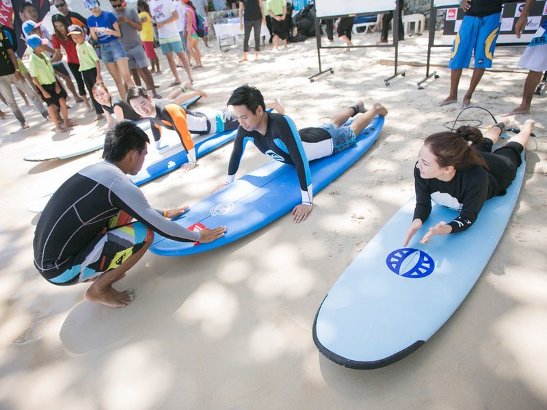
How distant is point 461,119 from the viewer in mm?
3660

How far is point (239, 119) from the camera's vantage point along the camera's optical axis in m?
2.48

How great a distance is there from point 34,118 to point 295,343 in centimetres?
697

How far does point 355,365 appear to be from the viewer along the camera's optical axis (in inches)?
57.7

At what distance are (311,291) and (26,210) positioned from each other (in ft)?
10.4

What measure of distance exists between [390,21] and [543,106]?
5322 millimetres

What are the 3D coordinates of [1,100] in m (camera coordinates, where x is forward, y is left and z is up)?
(8.31, 6.67, 2.55)

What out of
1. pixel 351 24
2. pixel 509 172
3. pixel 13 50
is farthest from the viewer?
pixel 351 24

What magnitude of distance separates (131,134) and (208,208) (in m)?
0.93

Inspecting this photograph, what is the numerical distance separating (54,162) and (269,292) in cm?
394

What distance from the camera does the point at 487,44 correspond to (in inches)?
149

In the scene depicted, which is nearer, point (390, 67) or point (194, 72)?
point (390, 67)

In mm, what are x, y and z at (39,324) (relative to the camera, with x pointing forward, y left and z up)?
(2148, 1478, -755)

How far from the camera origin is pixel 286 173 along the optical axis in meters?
3.08

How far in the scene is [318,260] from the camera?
7.39ft

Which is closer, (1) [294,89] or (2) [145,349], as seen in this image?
(2) [145,349]

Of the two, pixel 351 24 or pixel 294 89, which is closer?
pixel 294 89

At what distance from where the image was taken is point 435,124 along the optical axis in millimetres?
3727

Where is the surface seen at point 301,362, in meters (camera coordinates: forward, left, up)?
(1.66, -0.14, -0.77)

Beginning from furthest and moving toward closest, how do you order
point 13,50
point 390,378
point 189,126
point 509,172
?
point 13,50
point 189,126
point 509,172
point 390,378

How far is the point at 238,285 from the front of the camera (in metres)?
2.17

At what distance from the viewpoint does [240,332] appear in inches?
73.4

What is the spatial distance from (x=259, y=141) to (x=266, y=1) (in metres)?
8.79
